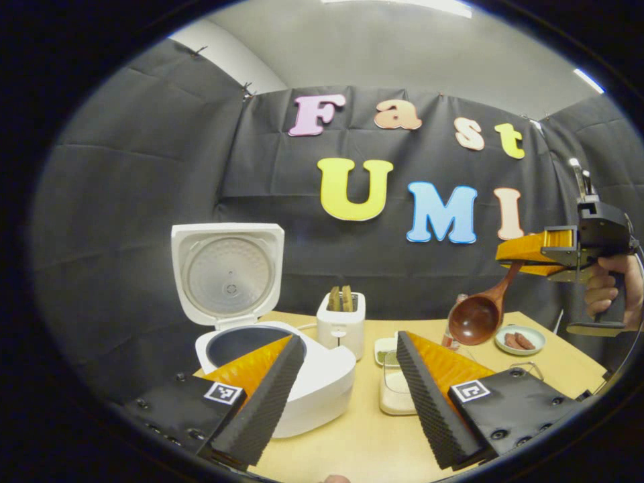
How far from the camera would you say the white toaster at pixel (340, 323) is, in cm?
around 53 centimetres

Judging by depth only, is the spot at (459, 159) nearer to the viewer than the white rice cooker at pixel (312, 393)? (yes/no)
no

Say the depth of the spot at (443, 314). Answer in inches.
around 35 inches

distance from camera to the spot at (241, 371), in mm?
around 90 millimetres

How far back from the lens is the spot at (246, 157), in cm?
around 101 centimetres

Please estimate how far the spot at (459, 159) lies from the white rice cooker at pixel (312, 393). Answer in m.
around 1.17 metres

